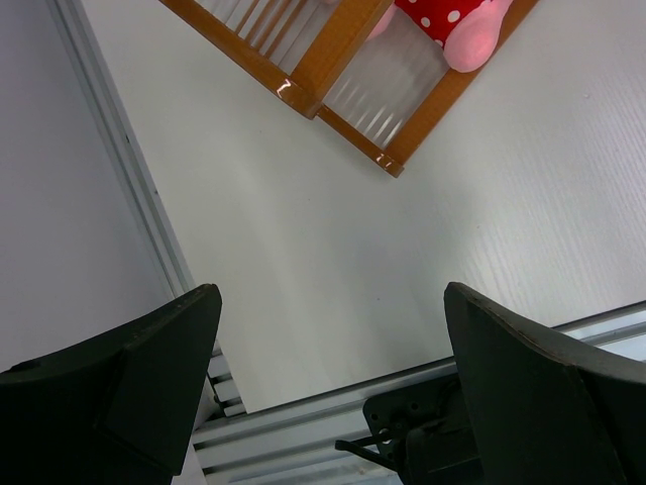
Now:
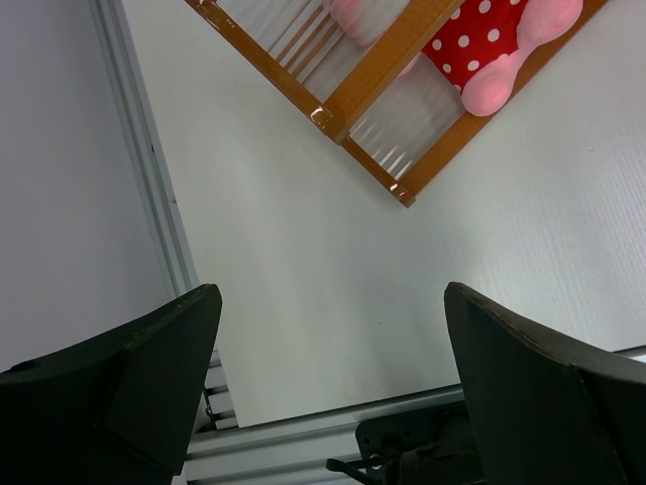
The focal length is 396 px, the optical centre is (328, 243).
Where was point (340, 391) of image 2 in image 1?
[344, 370]
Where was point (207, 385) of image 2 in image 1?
[212, 374]
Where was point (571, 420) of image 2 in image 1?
on the gripper
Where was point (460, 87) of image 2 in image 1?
[442, 41]
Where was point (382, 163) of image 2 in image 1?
[365, 132]
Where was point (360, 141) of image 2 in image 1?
[341, 111]
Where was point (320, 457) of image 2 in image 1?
[330, 435]
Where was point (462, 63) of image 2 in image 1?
[442, 14]
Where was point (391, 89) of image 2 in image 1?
[368, 51]
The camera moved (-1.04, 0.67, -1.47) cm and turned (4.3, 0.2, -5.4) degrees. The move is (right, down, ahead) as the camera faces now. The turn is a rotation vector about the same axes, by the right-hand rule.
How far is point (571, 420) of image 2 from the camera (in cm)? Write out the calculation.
Match in image 1: it moves with the camera, so can't triangulate
Depth ~ 6.9 cm
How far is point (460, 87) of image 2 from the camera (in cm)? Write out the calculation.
Match in image 1: (442, 41)
Lens distortion: small
With the camera's turn undone = (442, 41) rotated by (-4.3, -0.2, 5.4) degrees = (453, 88)
Shift in x = 453 - 460 = -7 px, too small to triangulate
Depth ~ 30.8 cm
